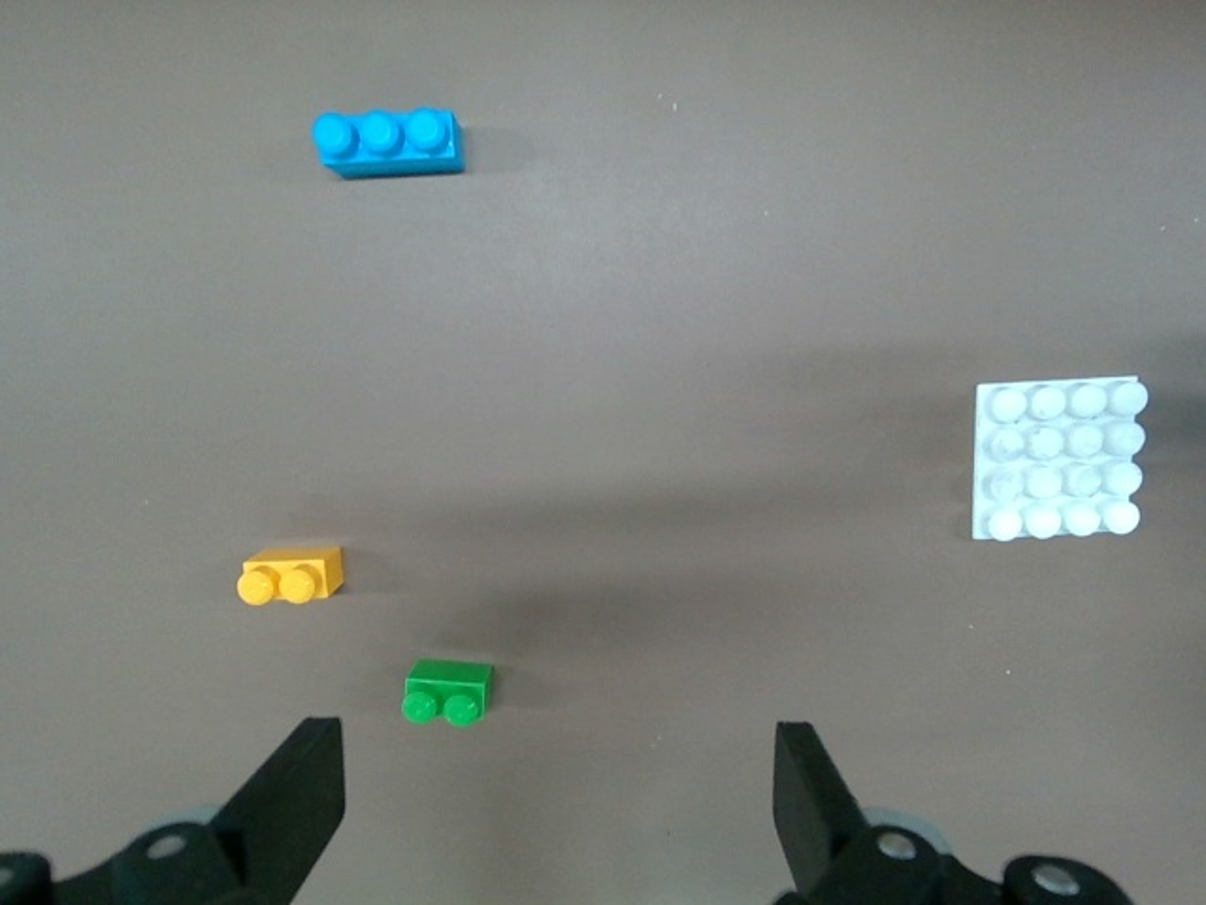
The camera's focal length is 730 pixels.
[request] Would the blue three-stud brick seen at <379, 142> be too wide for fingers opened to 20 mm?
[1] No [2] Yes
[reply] 2
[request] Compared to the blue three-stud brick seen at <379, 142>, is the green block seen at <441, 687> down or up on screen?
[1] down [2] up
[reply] 1
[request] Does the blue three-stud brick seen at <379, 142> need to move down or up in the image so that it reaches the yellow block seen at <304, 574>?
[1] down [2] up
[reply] 1
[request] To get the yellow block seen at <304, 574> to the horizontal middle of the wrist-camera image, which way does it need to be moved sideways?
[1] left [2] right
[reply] 2
